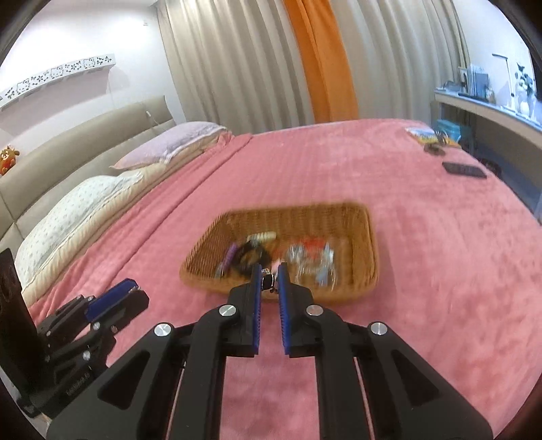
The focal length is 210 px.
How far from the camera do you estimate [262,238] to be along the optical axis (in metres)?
0.361

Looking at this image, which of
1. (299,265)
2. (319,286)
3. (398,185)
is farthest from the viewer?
(398,185)

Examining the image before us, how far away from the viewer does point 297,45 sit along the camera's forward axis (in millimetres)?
1370

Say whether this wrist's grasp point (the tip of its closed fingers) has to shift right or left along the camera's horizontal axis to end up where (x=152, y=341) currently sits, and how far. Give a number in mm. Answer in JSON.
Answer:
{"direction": "left", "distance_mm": 44}

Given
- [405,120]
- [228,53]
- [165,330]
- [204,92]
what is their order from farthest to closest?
[204,92], [228,53], [405,120], [165,330]

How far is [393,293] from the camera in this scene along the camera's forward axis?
24.2 cm

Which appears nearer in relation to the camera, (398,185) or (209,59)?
(398,185)

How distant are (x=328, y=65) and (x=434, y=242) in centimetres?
182.1

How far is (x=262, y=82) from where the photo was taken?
66.12 inches

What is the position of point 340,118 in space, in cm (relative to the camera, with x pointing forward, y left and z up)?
(170.0, -65.8, 94.1)

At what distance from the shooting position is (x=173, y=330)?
0.065 metres

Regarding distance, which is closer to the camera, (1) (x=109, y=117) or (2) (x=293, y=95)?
(1) (x=109, y=117)

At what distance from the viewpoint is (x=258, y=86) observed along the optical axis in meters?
1.718

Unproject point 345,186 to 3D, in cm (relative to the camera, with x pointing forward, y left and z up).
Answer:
(51.0, -19.4, 8.6)

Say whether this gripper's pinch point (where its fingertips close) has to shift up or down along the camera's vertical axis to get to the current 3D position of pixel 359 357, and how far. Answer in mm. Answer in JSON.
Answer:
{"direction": "down", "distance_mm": 17}

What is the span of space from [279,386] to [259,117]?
6.949ft

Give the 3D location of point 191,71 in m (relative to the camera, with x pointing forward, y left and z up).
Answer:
(1.740, 0.863, 1.619)

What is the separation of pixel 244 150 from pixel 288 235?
2.780ft

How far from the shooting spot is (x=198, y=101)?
1957 mm

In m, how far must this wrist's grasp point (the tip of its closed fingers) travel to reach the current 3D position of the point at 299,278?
0.175

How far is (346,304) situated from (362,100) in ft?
6.394

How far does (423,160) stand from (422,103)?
5.028 ft

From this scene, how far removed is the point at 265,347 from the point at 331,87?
1.959m

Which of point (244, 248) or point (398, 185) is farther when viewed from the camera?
point (398, 185)

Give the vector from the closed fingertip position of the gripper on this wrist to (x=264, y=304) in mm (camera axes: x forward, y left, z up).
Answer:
(162, 9, -88)

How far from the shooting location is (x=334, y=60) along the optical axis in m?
1.388

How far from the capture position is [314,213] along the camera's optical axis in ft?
1.202
